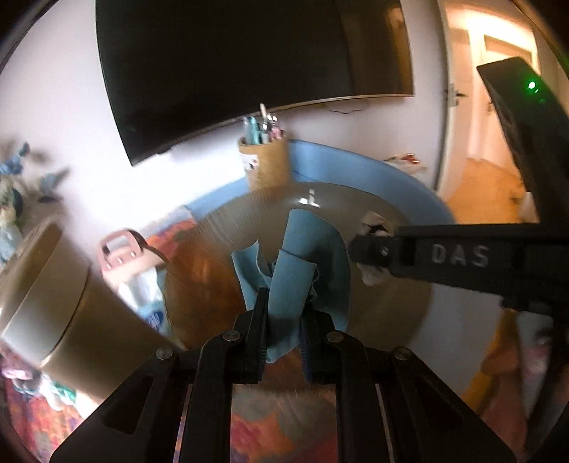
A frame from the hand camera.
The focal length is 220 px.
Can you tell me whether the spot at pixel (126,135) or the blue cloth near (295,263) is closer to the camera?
blue cloth near (295,263)
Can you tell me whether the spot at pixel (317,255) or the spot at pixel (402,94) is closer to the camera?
spot at pixel (317,255)
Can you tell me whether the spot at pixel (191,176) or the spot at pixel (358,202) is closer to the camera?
spot at pixel (358,202)
